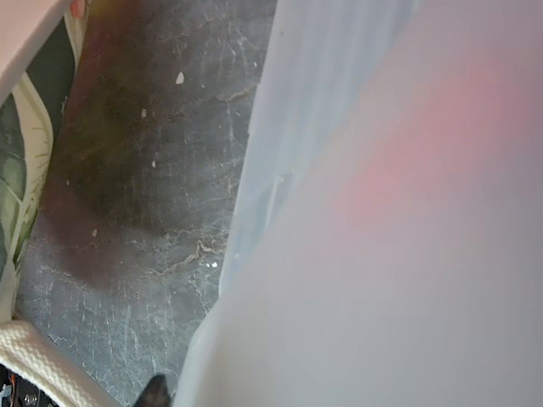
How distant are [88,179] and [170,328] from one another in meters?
0.167

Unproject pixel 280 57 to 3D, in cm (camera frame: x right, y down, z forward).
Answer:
(0.4, -7.1, 19.1)

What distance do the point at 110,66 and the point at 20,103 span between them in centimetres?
15.0

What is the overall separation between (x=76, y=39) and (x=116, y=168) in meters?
0.100

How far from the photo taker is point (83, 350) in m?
0.330

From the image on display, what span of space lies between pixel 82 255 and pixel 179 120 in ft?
0.555

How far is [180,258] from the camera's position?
25.7 cm

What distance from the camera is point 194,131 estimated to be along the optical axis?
0.831ft

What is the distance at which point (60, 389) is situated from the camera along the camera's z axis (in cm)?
18.7

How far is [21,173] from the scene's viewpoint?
0.199 metres

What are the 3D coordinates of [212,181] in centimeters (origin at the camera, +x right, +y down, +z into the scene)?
(-3.9, -1.4, 24.1)

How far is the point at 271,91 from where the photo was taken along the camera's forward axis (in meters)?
0.193

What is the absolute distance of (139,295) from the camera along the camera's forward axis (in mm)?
284

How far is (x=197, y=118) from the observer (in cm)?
25.2

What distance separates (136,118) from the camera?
11.75 inches

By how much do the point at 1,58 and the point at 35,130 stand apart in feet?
0.131

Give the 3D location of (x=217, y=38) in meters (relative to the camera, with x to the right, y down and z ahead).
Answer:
(-0.036, -0.103, 0.244)

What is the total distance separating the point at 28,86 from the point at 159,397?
19.4 centimetres
